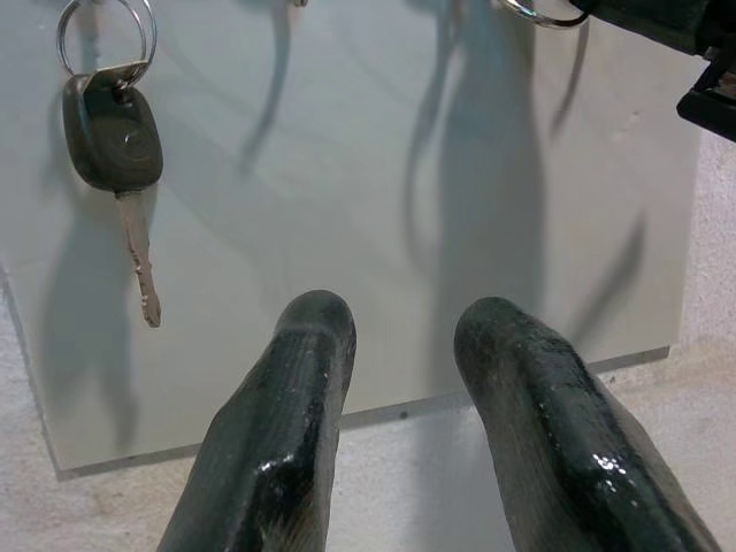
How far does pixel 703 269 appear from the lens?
0.810 ft

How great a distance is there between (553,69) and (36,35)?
184 millimetres

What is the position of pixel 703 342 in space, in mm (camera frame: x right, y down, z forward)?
(185, 38, 261)

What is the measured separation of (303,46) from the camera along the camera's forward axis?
164mm

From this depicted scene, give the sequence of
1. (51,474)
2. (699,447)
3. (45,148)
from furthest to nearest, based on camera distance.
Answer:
(699,447) > (51,474) > (45,148)

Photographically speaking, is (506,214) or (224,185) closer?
(224,185)

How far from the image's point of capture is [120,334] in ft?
0.556

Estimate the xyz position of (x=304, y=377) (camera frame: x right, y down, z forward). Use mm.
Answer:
(-10, 15, 67)

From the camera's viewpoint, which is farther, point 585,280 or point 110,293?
point 585,280

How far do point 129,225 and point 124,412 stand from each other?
0.236 feet

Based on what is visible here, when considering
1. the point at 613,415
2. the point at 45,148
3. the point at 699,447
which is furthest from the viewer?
the point at 699,447

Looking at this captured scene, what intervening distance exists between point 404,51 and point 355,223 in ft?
0.218

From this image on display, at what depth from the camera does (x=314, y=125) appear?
171 millimetres

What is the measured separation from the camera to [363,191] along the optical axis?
182 mm

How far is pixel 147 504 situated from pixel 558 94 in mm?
239

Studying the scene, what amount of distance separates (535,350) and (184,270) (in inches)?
5.33

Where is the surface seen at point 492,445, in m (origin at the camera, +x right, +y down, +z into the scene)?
(0.023, 0.032, 0.087)

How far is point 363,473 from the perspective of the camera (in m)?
0.216

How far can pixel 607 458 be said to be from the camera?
5.7cm

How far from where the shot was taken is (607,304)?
0.231 metres

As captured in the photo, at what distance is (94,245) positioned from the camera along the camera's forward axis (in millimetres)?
160

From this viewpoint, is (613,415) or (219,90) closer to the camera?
(613,415)

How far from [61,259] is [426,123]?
0.139 meters
